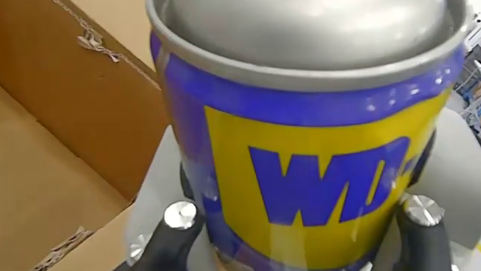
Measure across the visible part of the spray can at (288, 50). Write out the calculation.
Actual span ≈ 5.8 cm
Endpoints: (156, 66), (466, 29)
Span in pixels = √((466 - 156)² + (66 - 29)²) = 312 px
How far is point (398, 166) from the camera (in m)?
0.07
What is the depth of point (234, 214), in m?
0.08
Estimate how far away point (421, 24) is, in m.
0.06
